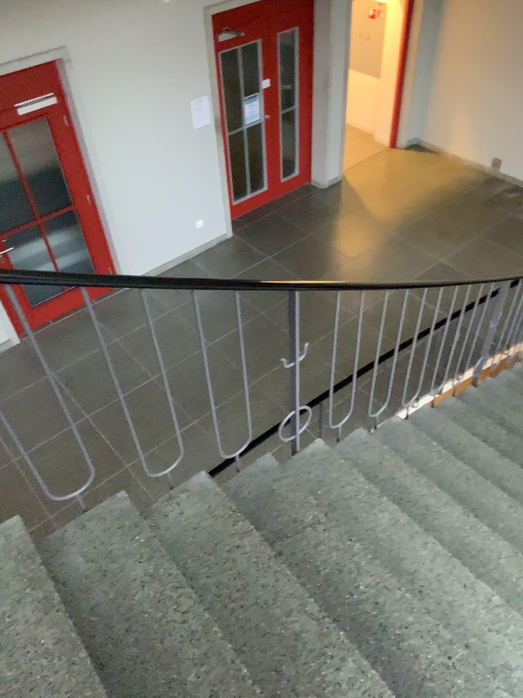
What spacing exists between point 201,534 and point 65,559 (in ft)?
1.42

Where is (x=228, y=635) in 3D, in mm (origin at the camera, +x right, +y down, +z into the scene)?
(-92, 856, 1678)

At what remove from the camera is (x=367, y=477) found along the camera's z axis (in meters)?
2.54

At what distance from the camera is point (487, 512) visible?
2.51 m

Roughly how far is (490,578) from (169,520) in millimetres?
1222

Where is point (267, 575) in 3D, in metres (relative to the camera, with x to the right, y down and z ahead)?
(0.02, 0.73, 1.79)

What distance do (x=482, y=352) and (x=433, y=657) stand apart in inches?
82.6

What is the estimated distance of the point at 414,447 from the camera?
2898mm

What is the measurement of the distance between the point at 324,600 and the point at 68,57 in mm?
4584

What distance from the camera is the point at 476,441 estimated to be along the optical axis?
306 cm

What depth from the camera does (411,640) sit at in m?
1.81

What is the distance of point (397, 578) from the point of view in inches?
80.0

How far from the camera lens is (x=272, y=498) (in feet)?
7.17

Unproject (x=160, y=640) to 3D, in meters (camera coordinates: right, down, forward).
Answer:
(-0.26, 0.79, 1.52)

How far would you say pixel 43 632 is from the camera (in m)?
1.40

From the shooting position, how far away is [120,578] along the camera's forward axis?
5.42 feet
